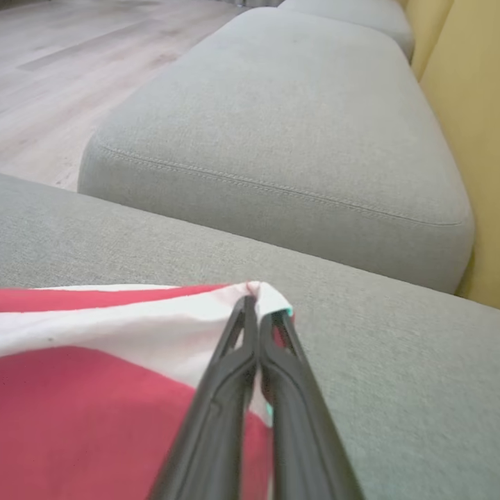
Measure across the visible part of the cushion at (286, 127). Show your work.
True size ≈ 50.3 cm
Edge pixels: (142, 88), (457, 173)
Size in the image = √((457 − 142)² + (173 − 88)²) = 326 px
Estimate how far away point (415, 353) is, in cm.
23.8
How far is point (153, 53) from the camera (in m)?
1.764
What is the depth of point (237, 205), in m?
0.443
